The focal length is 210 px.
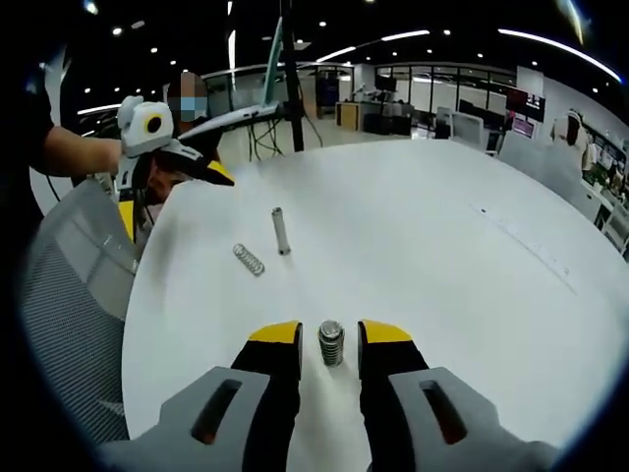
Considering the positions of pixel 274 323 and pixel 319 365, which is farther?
pixel 274 323

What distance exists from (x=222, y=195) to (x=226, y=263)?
221mm

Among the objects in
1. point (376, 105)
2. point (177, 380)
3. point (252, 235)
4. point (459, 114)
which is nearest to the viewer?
point (177, 380)

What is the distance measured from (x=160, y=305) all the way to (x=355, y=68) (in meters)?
6.790

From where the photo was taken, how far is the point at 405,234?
0.892 ft

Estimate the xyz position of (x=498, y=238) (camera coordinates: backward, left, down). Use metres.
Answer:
(-0.252, -0.289, 0.011)

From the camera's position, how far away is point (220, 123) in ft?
1.379

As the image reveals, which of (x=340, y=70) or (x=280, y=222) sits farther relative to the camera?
(x=340, y=70)

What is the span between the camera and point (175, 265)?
0.232m

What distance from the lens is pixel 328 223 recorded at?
0.985 ft

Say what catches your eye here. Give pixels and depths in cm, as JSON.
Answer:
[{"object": "spring-covered pin", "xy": [331, 344], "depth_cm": 11.0}]

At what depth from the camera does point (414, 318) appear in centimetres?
17.0

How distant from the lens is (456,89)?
3.468 meters

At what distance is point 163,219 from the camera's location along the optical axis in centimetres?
33.7

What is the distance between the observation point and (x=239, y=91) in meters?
4.271

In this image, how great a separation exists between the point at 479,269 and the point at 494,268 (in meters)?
0.031

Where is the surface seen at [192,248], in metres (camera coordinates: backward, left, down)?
(-0.263, 0.192, 0.024)

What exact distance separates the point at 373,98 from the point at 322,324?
225.87 inches
